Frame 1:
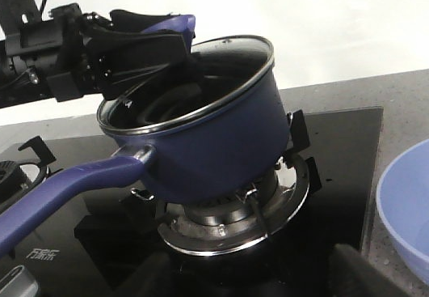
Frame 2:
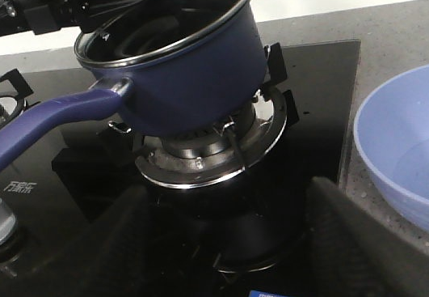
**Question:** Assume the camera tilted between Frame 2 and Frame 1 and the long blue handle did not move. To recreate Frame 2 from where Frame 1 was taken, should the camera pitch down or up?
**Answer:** down

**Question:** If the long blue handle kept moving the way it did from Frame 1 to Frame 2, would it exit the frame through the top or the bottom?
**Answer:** the top

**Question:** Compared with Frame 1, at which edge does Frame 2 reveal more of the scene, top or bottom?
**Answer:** bottom

